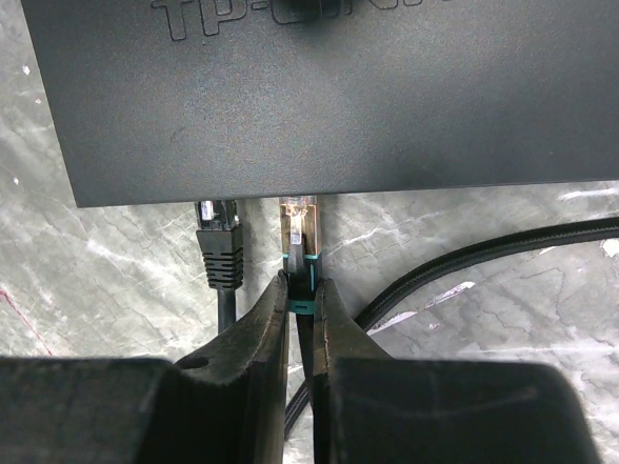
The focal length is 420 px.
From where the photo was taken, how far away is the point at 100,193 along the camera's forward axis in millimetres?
132

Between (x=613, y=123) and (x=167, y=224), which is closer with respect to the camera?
(x=613, y=123)

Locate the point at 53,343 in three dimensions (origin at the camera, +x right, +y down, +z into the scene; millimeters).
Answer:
(-119, 52, 193)

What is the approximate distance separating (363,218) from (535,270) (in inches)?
2.30

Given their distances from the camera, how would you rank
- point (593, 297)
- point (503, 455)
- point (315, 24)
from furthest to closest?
point (593, 297) → point (315, 24) → point (503, 455)

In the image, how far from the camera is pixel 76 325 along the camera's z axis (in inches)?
7.31

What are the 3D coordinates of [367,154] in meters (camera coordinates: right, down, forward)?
(0.015, -0.020, 0.109)

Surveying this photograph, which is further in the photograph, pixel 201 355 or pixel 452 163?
pixel 452 163

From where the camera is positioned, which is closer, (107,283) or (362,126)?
(362,126)

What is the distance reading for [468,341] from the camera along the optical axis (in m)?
0.145

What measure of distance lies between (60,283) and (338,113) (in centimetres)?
14.6

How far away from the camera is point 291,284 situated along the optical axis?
0.449 feet

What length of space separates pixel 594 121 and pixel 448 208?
0.048 m

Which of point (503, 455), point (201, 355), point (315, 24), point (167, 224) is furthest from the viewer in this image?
point (167, 224)

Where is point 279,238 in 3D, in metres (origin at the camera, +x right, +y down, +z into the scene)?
(-0.011, 0.002, 0.150)

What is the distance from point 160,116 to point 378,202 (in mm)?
72

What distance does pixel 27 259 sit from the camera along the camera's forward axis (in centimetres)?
18.1

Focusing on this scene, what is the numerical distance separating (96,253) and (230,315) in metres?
0.067

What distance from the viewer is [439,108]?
102mm

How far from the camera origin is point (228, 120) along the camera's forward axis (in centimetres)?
11.5

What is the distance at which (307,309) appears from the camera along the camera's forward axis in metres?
0.108

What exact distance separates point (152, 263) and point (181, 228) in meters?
0.021

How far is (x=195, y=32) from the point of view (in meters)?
0.109
